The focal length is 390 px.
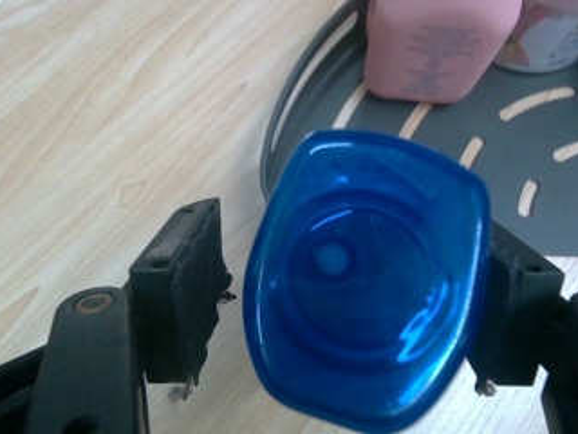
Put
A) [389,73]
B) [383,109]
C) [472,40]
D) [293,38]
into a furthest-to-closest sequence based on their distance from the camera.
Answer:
[293,38] > [383,109] > [389,73] > [472,40]

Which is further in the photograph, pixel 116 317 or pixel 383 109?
pixel 383 109

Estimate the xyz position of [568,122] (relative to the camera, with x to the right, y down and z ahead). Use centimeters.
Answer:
(17.7, -6.0, 24.6)

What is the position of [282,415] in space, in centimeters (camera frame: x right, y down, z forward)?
(-0.3, 9.9, 19.5)

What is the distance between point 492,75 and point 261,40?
0.521 feet

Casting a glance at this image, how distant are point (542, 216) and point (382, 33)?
0.139m

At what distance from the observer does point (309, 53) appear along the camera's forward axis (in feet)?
0.722

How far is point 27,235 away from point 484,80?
0.303 meters

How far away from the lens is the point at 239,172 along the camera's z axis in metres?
0.240

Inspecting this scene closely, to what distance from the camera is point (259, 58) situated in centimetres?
26.9

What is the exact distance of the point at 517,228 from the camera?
224 mm

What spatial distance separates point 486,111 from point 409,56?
75 mm

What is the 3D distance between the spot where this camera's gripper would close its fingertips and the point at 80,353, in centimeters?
7.0

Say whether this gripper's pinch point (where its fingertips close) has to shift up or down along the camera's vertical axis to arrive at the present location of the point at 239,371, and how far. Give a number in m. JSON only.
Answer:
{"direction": "down", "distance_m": 0.072}

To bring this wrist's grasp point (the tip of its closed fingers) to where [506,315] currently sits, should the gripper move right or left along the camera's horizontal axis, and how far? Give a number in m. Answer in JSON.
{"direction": "right", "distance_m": 0.031}

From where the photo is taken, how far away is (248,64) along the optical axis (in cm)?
26.8

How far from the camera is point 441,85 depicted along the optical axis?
0.758ft

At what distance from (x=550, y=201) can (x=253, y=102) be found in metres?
0.191

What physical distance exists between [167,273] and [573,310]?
0.234 feet

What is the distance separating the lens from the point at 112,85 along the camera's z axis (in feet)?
0.868

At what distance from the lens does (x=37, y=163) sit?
0.246 m

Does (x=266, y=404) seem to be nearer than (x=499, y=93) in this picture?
Yes

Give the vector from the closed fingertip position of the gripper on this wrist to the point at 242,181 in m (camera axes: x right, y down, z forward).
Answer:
(-0.038, -0.029, 0.125)

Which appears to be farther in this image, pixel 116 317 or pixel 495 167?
pixel 495 167

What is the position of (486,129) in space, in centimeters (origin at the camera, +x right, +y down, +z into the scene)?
(12.5, -5.5, 24.6)

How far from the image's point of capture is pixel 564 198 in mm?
229

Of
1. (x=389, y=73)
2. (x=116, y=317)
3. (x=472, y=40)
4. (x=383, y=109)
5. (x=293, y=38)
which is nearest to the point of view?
(x=116, y=317)
